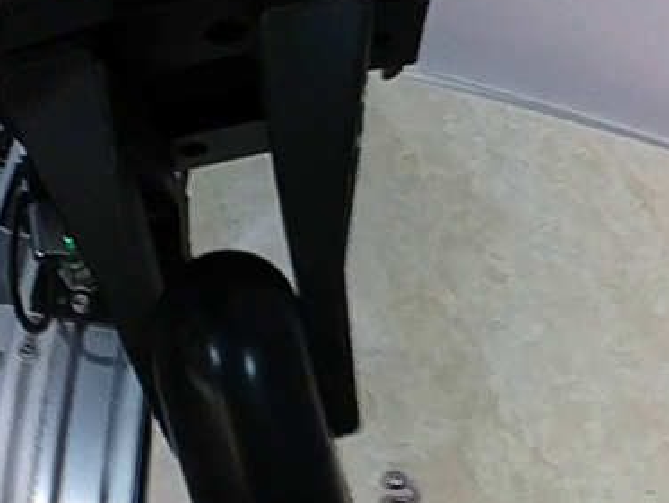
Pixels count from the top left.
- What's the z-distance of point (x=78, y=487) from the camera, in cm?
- about 32.2 cm
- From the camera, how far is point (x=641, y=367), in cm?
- about 45.1 cm
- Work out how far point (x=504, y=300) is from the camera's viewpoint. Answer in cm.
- about 44.6 cm
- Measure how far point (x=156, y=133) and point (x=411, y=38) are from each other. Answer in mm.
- about 63 mm
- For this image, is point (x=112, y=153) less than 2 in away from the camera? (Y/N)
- N
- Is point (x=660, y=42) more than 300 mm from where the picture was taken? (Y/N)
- Y
